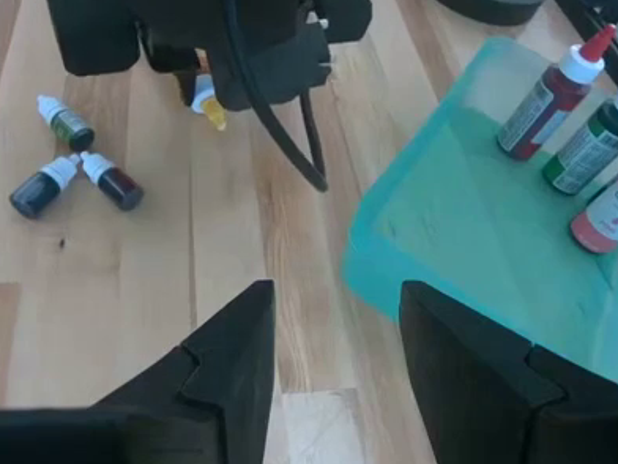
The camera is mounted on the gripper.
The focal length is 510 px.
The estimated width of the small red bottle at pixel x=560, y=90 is 3.4 cm.
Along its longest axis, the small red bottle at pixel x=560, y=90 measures 11.6 cm.
